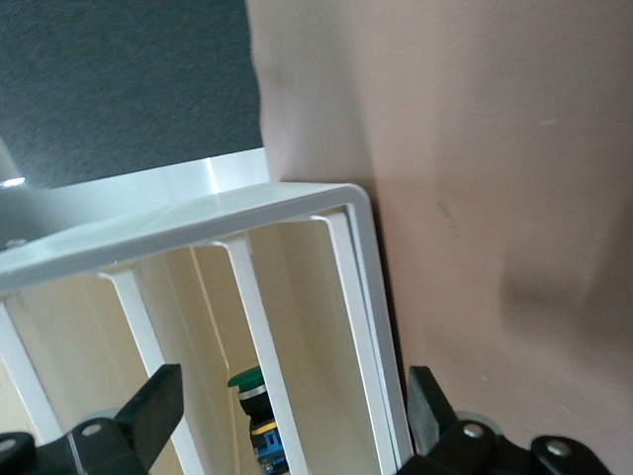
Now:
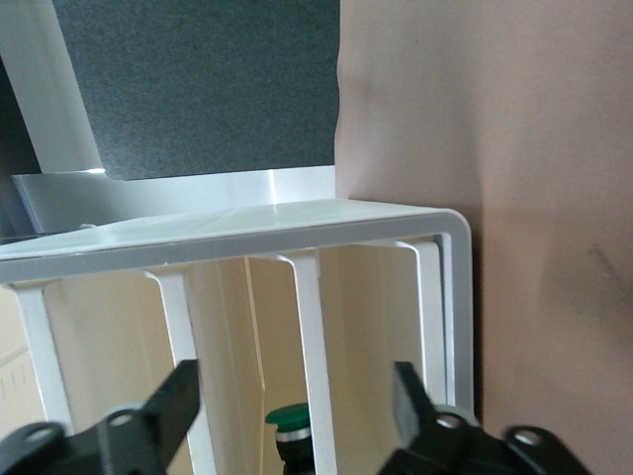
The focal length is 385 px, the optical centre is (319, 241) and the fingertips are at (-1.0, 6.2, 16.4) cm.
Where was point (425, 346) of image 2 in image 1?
[349, 304]
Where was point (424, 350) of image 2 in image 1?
[349, 307]
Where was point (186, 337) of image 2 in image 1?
[144, 324]
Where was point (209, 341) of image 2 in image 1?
[165, 324]
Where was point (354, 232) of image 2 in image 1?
[275, 212]
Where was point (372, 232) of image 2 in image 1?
[290, 210]
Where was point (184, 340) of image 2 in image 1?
[143, 327]
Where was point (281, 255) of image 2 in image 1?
[216, 241]
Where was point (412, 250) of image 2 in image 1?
[325, 222]
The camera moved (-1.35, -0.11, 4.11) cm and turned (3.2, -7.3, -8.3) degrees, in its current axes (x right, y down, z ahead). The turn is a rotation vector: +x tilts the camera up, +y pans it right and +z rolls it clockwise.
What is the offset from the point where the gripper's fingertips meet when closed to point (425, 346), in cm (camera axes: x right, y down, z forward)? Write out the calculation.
Same point in image 1: (349, 304)
Lens distortion: small
Without the rotation = (349, 304) rotated by (-3.2, 7.3, 8.3) degrees = (388, 335)
Shift in x = 388 − 425 = -37 px
Pixels from centre = 388 − 319 = 69 px
Depth = (focal length × move right − pixels from centre × move ahead) ÷ shift = (385 × (-1.35) − 69 × 4.11) ÷ (-37) = (-519.75 − 283.59) ÷ (-37) = -803.34 ÷ (-37) = 21.7 cm
Right of the camera = (x − centre x) × depth ÷ focal length = (425 − 319) × 21.7 ÷ 385 = 6.0 cm
Down from the camera = (y − centre y) × depth ÷ focal length = (346 − 241) × 21.7 ÷ 385 = 5.9 cm
Offset = (right, down, depth) − fingertips = (6.0, 5.9, 21.7) − (-1.0, 6.2, 16.4) = (7.0, -0.3, 5.3) cm
Between the fingers? no
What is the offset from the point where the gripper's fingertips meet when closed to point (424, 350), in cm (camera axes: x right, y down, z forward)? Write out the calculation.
Same point in image 1: (349, 307)
Lens distortion: small
Without the rotation = (349, 307) rotated by (-3.2, 7.3, 8.3) degrees = (388, 338)
Shift in x = 388 − 424 = -36 px
Pixels from centre = 388 − 319 = 69 px
Depth = (focal length × move right − pixels from centre × move ahead) ÷ shift = (385 × (-1.35) − 69 × 4.11) ÷ (-36) = (-519.75 − 283.59) ÷ (-36) = -803.34 ÷ (-36) = 22.3 cm
Right of the camera = (x − centre x) × depth ÷ focal length = (424 − 319) × 22.3 ÷ 385 = 6.1 cm
Down from the camera = (y − centre y) × depth ÷ focal length = (350 − 241) × 22.3 ÷ 385 = 6.3 cm
Offset = (right, down, depth) − fingertips = (6.1, 6.3, 22.3) − (-1.0, 6.2, 16.4) = (7.1, 0.1, 5.9) cm
Between the fingers? no
